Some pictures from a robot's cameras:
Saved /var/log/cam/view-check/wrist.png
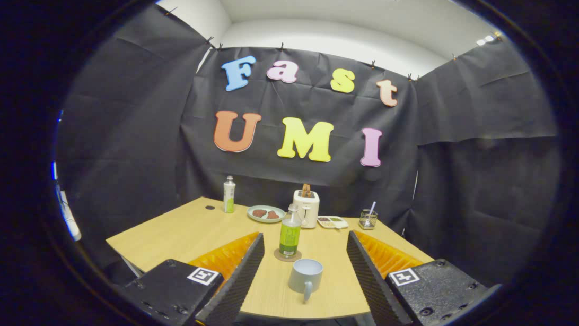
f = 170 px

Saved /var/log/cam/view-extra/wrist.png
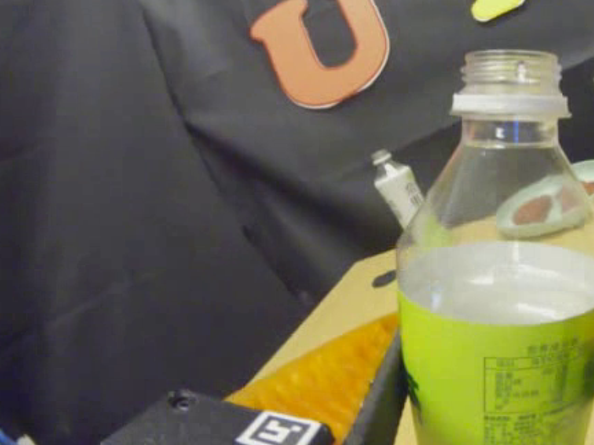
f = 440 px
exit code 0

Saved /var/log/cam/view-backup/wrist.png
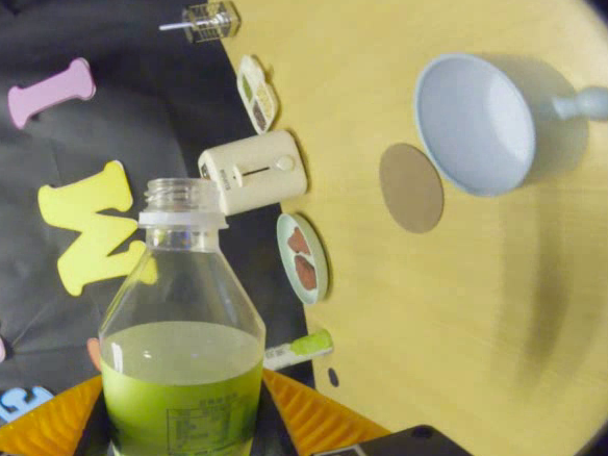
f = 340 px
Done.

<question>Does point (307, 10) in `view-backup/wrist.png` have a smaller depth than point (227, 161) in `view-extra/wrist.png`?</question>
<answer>Yes</answer>
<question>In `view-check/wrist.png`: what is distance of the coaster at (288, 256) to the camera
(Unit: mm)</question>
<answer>471 mm</answer>
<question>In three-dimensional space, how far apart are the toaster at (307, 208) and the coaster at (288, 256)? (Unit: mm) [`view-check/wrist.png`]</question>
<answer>306 mm</answer>
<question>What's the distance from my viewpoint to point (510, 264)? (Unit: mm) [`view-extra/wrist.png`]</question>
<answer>89 mm</answer>
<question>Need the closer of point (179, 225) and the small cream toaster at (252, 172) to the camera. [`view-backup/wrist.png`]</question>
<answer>Point (179, 225)</answer>
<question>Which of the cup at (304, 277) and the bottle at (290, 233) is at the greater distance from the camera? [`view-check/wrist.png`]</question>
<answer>The bottle</answer>
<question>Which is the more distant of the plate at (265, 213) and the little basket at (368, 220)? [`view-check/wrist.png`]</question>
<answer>The plate</answer>
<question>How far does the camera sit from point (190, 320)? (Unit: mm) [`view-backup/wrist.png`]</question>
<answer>90 mm</answer>
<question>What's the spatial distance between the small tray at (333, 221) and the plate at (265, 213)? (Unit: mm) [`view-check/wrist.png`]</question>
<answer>361 mm</answer>
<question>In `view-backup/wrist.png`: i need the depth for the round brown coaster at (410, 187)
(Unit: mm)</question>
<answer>373 mm</answer>
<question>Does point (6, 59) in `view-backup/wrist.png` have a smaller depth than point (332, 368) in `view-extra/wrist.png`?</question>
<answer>No</answer>
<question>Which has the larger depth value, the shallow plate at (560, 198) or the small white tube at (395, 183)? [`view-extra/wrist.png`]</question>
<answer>The small white tube</answer>
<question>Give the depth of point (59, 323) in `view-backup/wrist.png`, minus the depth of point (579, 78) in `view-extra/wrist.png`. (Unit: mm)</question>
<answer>118 mm</answer>
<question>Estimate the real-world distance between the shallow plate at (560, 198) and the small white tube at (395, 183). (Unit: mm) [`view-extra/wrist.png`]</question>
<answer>550 mm</answer>
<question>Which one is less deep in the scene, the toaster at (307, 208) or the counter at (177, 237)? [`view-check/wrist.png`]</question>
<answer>The counter</answer>
